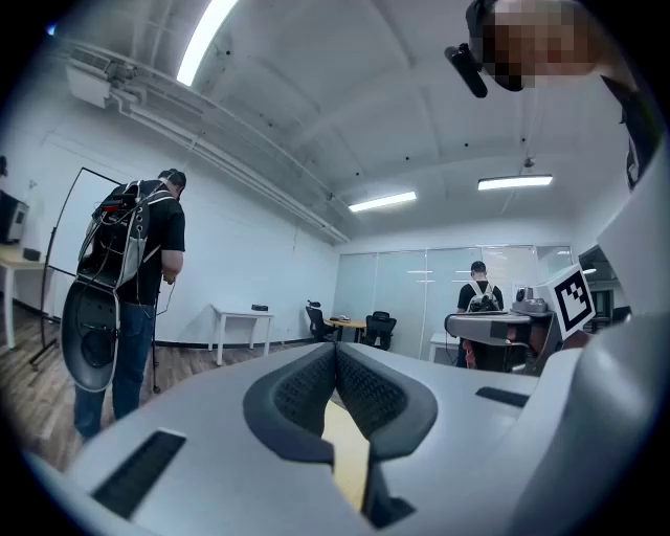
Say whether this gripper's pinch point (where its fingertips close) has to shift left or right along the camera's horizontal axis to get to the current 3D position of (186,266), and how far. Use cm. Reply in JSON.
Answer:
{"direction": "left", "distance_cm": 219.1}

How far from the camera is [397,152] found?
8.337 ft

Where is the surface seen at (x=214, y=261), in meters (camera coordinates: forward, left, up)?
(2.199, 1.932, 0.059)

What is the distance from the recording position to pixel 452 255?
9.664ft

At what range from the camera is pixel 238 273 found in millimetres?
2530

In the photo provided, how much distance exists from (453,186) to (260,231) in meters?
4.318

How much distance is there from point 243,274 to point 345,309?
257.5 cm

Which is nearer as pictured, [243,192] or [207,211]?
[207,211]

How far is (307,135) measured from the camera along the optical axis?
236.8 centimetres

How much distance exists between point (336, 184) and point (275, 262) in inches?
93.26

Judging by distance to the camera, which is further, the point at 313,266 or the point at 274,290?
the point at 313,266

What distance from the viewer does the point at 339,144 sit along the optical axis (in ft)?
8.495

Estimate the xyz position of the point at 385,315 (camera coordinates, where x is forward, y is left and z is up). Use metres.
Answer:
(2.785, -0.954, -0.943)

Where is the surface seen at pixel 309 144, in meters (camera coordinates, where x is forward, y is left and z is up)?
(2.626, 0.481, 2.327)

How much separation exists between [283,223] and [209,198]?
5.064ft

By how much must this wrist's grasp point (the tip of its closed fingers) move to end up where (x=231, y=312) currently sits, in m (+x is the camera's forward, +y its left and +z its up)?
(1.798, 1.410, -0.601)

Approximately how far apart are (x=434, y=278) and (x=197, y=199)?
4616mm

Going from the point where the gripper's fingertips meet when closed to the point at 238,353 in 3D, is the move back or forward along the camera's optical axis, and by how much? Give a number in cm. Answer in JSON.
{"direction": "forward", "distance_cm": 210.5}

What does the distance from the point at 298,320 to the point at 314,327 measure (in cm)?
41.4

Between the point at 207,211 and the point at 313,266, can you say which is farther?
the point at 313,266

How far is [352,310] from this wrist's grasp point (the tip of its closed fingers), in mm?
3968

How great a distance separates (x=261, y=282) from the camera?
9.480ft

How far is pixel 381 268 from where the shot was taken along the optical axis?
3786 mm

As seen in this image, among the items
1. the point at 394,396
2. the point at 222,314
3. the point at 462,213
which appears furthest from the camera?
the point at 462,213

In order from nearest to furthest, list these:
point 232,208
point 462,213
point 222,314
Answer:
1. point 222,314
2. point 232,208
3. point 462,213

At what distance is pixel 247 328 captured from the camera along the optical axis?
2612 millimetres

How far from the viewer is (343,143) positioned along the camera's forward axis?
100.55 inches
